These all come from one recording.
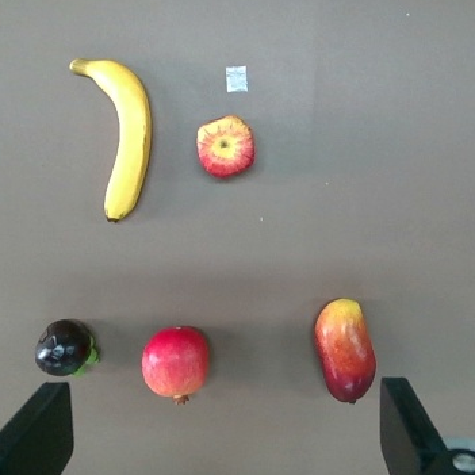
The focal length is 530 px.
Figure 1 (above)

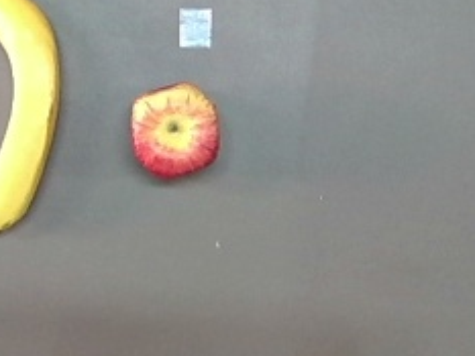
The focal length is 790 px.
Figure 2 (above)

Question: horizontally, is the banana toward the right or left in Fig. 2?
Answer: left

